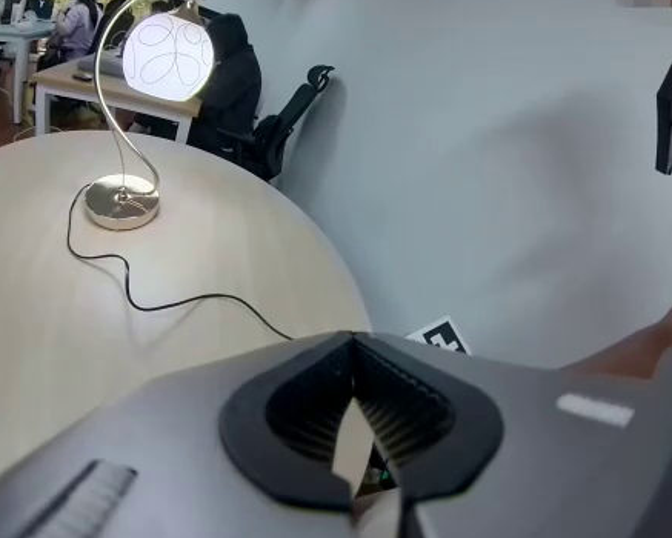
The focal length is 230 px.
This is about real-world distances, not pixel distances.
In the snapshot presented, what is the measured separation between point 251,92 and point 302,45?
132.7 centimetres

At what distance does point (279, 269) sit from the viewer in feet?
1.584

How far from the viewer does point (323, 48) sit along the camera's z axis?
128.9 centimetres

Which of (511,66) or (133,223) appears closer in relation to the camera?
(133,223)

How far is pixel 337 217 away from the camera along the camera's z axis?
44.40 inches

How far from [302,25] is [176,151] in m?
2.516

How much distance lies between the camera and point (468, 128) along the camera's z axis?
60.5cm

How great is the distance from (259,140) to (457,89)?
109.8 centimetres

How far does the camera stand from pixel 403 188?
82.3cm

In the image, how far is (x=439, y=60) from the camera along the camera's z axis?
0.638 meters

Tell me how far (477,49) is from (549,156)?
49.0 cm

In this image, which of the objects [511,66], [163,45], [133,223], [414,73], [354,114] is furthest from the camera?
[354,114]

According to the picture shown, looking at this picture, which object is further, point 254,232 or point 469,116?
point 469,116

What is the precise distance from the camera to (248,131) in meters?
1.185

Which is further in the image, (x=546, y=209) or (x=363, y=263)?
(x=363, y=263)

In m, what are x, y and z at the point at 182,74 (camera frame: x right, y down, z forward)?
(-0.203, -0.238, 0.201)

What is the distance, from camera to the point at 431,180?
72.9cm

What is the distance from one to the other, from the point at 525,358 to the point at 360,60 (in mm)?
1543

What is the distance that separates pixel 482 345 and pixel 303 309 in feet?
1.761

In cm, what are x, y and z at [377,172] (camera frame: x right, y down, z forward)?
(17.8, -40.6, 92.0)

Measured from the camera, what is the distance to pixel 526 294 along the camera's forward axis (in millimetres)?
523

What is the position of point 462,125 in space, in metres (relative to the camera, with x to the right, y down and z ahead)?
(0.426, -0.465, 0.618)

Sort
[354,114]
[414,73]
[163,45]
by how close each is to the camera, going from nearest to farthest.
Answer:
[163,45] → [414,73] → [354,114]
